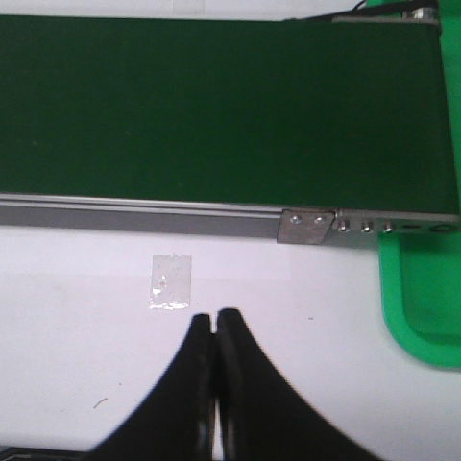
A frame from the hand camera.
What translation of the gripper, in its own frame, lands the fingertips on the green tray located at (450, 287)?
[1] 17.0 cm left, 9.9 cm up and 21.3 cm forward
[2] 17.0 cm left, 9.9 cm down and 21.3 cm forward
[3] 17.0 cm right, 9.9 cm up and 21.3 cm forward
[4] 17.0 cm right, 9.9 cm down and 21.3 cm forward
[4]
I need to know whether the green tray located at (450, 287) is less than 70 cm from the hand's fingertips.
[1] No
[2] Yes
[2]
